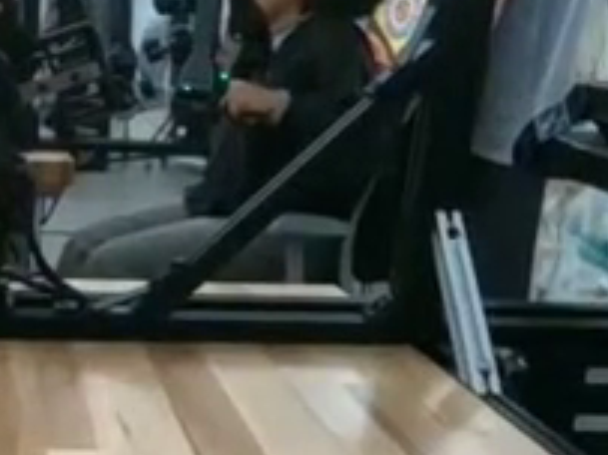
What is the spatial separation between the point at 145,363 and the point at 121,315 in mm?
67

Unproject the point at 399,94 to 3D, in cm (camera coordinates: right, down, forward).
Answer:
(6.7, -9.9, 79.7)

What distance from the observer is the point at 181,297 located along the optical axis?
2.569 feet

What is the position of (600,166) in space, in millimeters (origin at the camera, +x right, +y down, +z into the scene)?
(230, -45, 869)

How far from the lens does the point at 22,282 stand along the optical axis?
0.767 metres

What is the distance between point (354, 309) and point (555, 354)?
16.9cm

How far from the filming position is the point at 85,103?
0.601 metres

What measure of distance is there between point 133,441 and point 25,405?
0.084 m

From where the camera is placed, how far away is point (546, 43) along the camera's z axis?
3.118 m

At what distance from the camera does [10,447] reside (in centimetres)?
54.0

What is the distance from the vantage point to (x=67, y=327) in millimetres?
750

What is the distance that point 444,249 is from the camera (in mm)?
814

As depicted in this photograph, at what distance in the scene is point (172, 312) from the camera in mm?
794

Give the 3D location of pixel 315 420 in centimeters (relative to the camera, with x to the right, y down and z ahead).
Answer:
(0.7, 12.6, 64.4)

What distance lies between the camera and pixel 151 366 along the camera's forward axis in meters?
0.705
